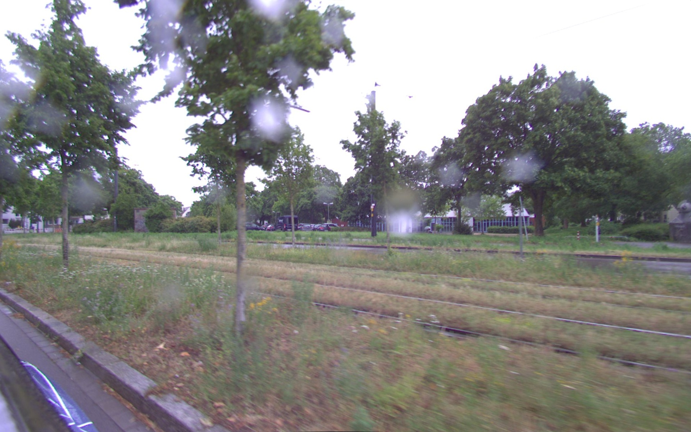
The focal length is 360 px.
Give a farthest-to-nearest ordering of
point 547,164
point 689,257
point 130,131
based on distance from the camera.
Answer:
point 547,164, point 689,257, point 130,131

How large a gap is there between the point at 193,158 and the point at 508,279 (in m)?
17.6

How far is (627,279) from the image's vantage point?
8.10 metres

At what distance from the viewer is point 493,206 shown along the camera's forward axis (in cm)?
7295

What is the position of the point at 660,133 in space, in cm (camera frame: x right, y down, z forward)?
(5194, -1287, 5819)

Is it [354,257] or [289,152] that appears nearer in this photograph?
[289,152]

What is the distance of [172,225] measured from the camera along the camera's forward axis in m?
42.3

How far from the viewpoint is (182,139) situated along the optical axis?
438 cm

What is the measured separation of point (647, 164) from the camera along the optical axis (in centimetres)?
2435

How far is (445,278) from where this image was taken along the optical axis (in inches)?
374

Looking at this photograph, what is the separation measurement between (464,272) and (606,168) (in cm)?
2081

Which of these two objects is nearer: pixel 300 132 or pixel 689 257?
pixel 300 132

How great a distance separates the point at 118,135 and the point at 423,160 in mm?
36754

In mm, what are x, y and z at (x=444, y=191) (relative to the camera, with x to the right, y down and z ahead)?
(9898, -2138, 34096)

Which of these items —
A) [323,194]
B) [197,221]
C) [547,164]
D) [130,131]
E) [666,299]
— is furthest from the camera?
[323,194]

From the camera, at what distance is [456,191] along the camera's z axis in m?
34.0

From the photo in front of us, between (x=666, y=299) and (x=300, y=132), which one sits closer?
(x=300, y=132)

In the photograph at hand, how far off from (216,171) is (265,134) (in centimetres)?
1789

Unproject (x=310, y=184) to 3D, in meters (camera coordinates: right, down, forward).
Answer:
(-1.49, -1.48, 17.87)

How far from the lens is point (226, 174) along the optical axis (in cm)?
2055

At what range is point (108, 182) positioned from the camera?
53.5m

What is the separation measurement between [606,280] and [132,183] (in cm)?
6074

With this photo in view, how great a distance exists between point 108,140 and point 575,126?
1023 inches
